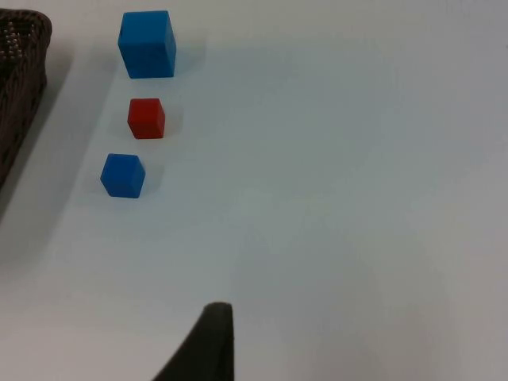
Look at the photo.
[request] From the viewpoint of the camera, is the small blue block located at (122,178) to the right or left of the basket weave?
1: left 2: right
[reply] 2: right
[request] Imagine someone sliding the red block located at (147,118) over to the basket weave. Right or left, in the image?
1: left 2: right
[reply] 1: left
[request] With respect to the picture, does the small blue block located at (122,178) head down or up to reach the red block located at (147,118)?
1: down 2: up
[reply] 2: up
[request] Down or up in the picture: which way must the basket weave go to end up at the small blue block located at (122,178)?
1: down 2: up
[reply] 1: down
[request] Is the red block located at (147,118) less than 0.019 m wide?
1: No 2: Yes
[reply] 1: No
